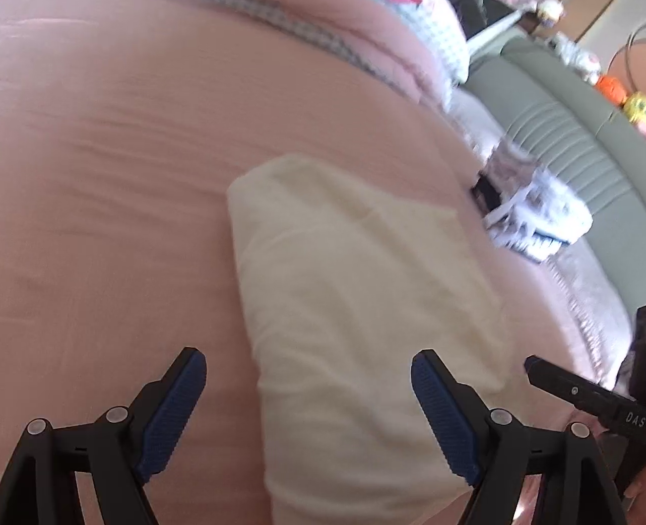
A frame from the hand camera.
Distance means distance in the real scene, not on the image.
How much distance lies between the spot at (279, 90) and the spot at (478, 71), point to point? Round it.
~137 centimeters
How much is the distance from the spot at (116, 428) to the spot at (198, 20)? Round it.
About 62 centimeters, straight-line.
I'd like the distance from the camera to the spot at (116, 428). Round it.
About 6 centimeters.
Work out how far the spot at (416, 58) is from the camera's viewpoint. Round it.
Approximately 61 centimeters.
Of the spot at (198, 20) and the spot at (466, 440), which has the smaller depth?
I'd say the spot at (466, 440).
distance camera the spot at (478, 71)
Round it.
I'd estimate 117 centimeters.
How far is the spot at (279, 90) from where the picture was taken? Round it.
Roughly 35 centimeters from the viewpoint.
